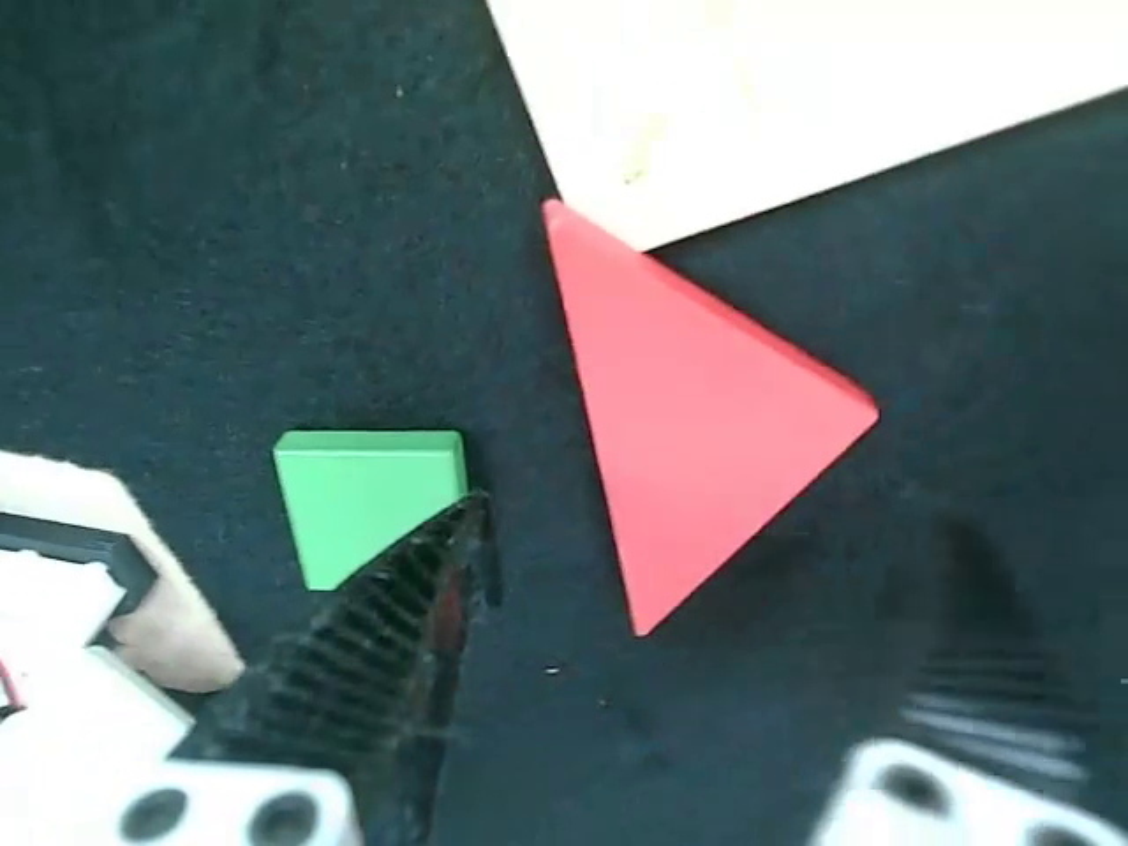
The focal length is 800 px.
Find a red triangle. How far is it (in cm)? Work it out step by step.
Pixel: (704, 406)
Edge pixels: (588, 419), (829, 367)
Apparent span = sqrt((829 - 588)^2 + (419 - 367)^2) = 247 px
True span: about 4.4 cm
Distance = focal length * true span / apparent span = 800 * 4.4 / 247 = 14.3 cm
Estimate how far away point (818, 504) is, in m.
0.160
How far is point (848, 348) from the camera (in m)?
0.143
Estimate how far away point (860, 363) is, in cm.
14.5
